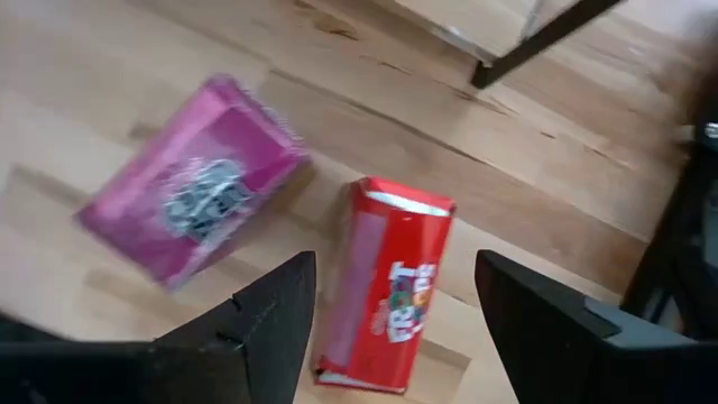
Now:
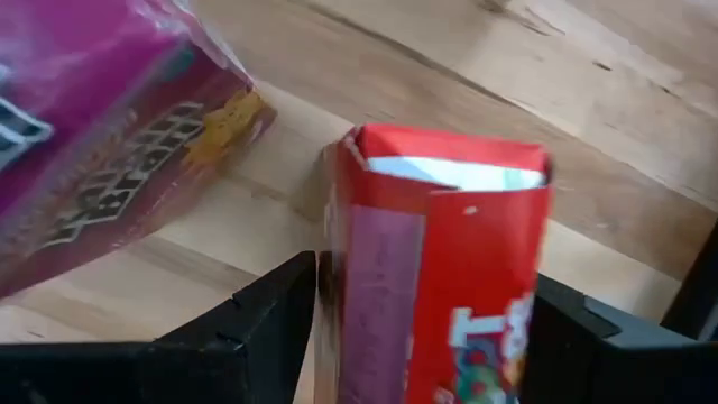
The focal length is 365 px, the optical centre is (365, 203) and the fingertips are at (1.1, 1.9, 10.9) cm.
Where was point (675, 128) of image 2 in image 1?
[606, 179]
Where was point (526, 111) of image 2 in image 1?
[492, 167]
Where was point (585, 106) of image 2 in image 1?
[536, 163]
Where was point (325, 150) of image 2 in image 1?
[344, 186]
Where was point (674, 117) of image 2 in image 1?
[605, 171]
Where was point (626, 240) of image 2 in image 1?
[575, 263]
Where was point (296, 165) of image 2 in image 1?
[326, 202]
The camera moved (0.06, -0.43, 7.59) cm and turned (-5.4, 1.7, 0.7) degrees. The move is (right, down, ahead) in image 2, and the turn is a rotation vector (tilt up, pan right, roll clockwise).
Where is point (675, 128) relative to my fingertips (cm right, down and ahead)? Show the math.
Same point in image 1: (606, 179)
Lens distortion: small
Without the rotation = (606, 179) rotated by (5.4, -1.7, -0.7) degrees = (593, 142)
Disparity in x = 593 - 675 = -82 px
Pixels from centre = 593 - 365 = 228 px
Depth = (focal length · move right - pixels from centre · move ahead) / disparity = (365 · 0.06 - 228 · 7.59) / (-82) = (21.9 - 1730.52) / (-82) = -1708.62 / (-82) = 20.8 cm
Right of the camera ≈ 17.9 cm
Down from the camera ≈ -4.4 cm
From the fingertips = (right, down, depth) - fingertips = (17.9, -4.4, 20.8) - (1.1, 1.9, 10.9) = (16.8, -6.3, 9.9) cm
Between the fingers? no
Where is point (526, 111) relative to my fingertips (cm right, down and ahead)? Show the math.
Same point in image 1: (492, 167)
Lens distortion: small
Without the rotation = (492, 167) rotated by (5.4, -1.7, -0.7) degrees = (481, 131)
Disparity in x = 481 - 526 = -45 px
Pixels from centre = 481 - 365 = 116 px
Depth = (focal length · move right - pixels from centre · move ahead) / disparity = (365 · 0.06 - 116 · 7.59) / (-45) = (21.9 - 880.44) / (-45) = -858.54 / (-45) = 19.1 cm
Right of the camera = (x - centre x) · depth / focal length = (526 - 365) · 19.1 / 365 = 8.4 cm
Down from the camera = (y - centre y) · depth / focal length = (111 - 203) · 19.1 / 365 = -4.8 cm
From the fingertips = (right, down, depth) - fingertips = (8.4, -4.8, 19.1) - (1.1, 1.9, 10.9) = (7.3, -6.7, 8.2) cm
Between the fingers? no
